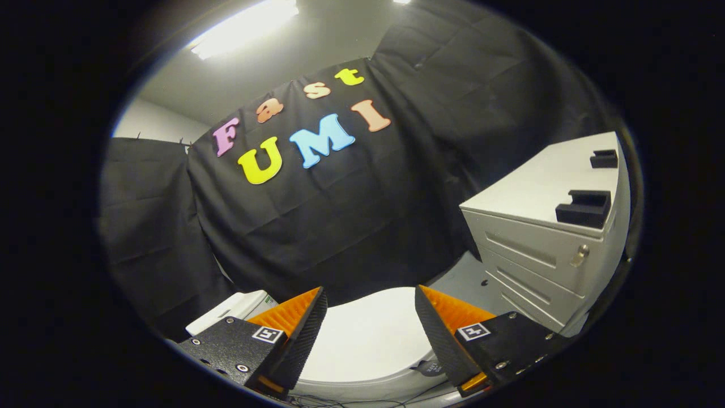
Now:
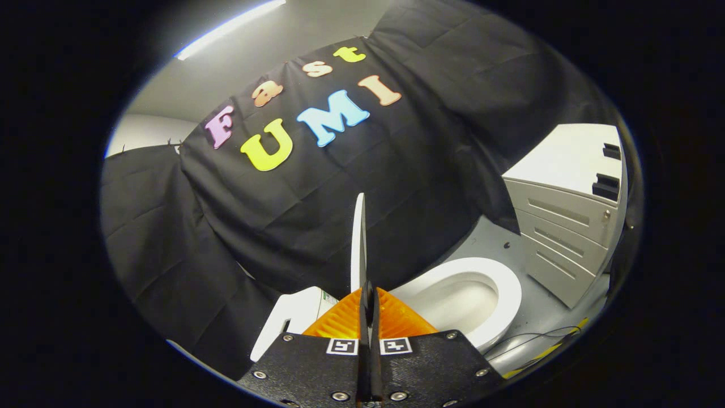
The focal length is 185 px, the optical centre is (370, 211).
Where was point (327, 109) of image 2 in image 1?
[317, 131]
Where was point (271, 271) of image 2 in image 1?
[244, 274]
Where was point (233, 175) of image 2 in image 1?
[228, 183]
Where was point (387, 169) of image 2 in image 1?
[365, 195]
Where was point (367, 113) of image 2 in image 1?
[353, 139]
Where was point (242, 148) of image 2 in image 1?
[239, 160]
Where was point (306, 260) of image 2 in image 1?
[277, 272]
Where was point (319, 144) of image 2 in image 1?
[305, 165]
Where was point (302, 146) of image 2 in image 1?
[290, 165]
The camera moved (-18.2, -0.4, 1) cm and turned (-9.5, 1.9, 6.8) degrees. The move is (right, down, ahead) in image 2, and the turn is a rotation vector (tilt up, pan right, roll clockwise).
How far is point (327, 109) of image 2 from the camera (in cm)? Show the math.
Match in image 1: (317, 131)
Lens distortion: too large to triangulate
Depth ≈ 91.0 cm
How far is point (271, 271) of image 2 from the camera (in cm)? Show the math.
Match in image 1: (244, 274)
Lens distortion: too large to triangulate
Depth ≈ 94.9 cm
